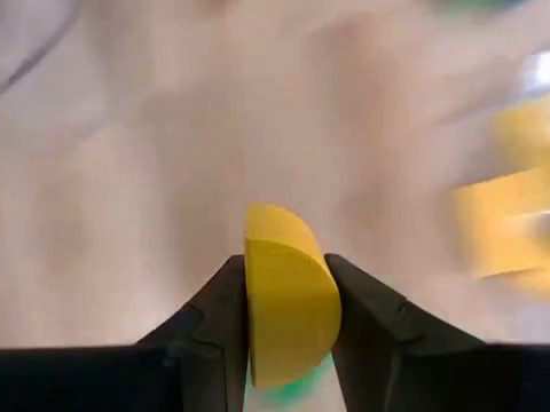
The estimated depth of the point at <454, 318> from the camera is 26.3 centimetres.
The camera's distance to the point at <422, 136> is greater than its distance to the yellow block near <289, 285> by 18.5 centimetres.
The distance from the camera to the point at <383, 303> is 7.6 centimetres.
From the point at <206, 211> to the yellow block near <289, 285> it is 15.9 centimetres.
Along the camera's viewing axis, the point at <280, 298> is 8.1 centimetres out.
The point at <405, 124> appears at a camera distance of 26.4 centimetres.
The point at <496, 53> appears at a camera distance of 28.3 centimetres.
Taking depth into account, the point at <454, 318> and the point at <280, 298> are 22.7 centimetres apart.
